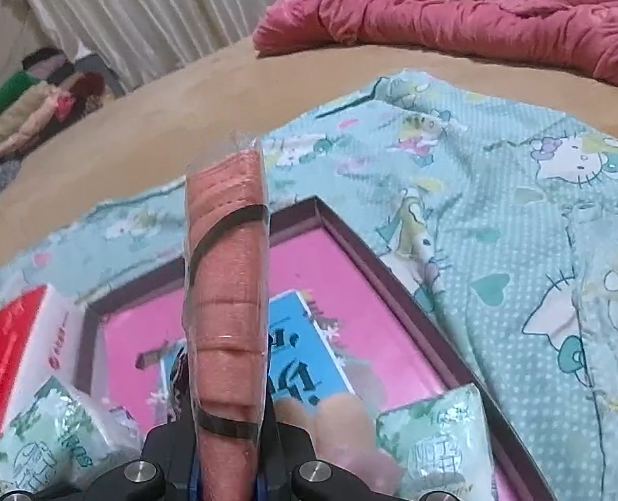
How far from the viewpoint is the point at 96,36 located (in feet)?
7.11

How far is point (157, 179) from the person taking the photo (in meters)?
0.59

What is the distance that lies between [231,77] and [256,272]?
1.05 meters

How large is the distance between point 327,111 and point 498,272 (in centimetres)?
40.1

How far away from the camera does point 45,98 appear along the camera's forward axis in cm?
151.4

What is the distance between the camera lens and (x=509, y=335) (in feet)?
0.71

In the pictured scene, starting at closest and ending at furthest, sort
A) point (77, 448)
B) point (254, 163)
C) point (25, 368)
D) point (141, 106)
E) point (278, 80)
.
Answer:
point (254, 163) → point (77, 448) → point (25, 368) → point (278, 80) → point (141, 106)

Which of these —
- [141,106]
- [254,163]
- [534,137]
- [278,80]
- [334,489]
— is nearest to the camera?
[334,489]

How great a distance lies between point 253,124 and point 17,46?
2.53 m

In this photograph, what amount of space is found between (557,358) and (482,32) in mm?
574

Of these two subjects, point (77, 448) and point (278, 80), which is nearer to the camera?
point (77, 448)

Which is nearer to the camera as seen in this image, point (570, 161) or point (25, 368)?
point (25, 368)

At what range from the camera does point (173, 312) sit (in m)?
0.32

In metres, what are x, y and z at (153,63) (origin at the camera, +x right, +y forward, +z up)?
(-0.999, 2.429, 1.314)

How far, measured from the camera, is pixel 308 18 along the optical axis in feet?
2.94

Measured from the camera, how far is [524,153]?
0.34 meters

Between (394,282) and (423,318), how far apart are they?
0.03 metres

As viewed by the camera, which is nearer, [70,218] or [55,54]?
[70,218]

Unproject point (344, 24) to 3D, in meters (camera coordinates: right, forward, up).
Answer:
(0.104, 0.835, 0.520)

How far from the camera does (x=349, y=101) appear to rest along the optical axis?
583 mm

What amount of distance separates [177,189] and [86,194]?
0.27m

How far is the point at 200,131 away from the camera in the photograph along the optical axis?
2.339ft

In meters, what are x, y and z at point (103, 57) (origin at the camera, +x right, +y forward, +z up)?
(-1.302, 2.257, 1.346)
